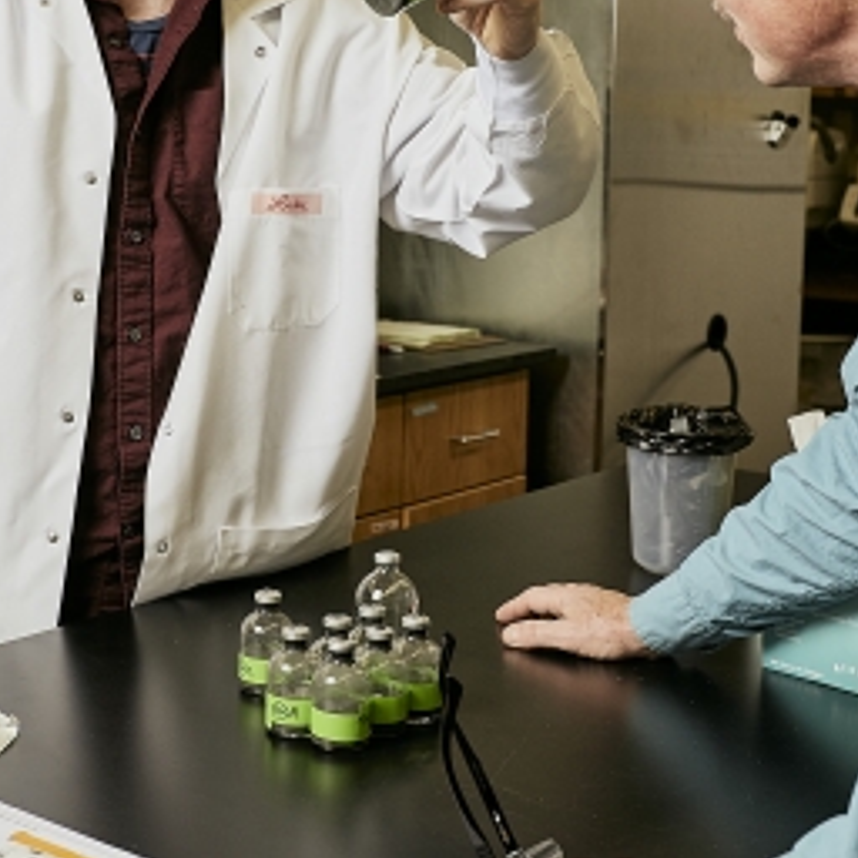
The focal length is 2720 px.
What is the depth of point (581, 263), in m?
3.42
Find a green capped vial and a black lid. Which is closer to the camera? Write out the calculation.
Green capped vial: pixel (289, 685), depth ≈ 173.7 cm
Black lid: pixel (685, 430), depth ≈ 204.0 cm
Compare the depths: 173.7 < 204.0
Closer: green capped vial
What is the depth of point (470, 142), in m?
2.25
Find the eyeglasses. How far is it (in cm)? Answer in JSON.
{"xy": [484, 785], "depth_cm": 162.1}
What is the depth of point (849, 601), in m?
1.83
